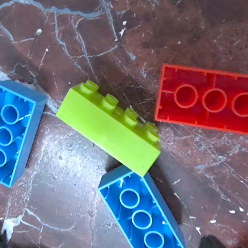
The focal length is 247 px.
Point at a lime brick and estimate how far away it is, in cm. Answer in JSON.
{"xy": [109, 127], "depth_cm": 14.7}
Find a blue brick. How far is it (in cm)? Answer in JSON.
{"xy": [141, 218], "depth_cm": 16.8}
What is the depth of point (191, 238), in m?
0.184
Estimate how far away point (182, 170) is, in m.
0.176
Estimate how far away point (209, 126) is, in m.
0.144
